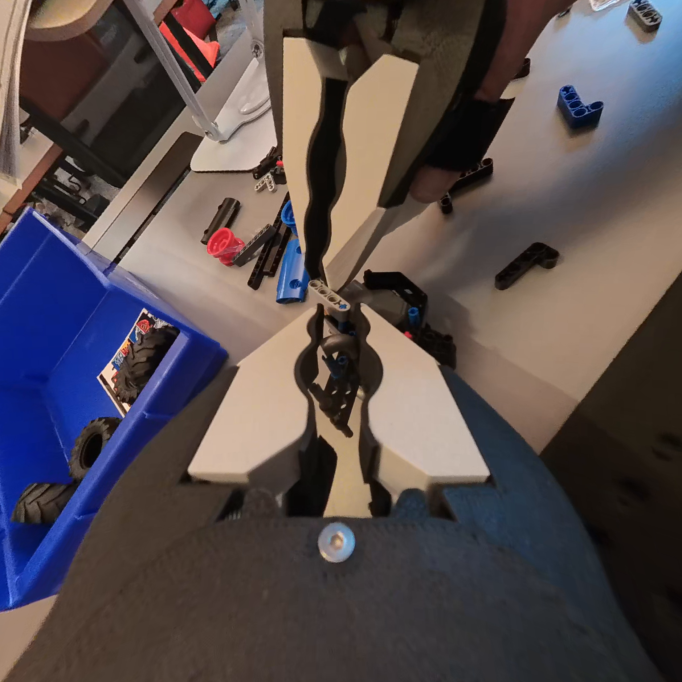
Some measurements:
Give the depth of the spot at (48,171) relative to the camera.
1.168 m
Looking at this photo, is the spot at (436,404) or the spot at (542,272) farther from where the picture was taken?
the spot at (542,272)
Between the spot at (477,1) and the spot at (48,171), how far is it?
1.743 m
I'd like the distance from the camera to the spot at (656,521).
0.101 m
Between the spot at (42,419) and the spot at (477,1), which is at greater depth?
the spot at (42,419)
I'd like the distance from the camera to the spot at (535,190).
0.180 m
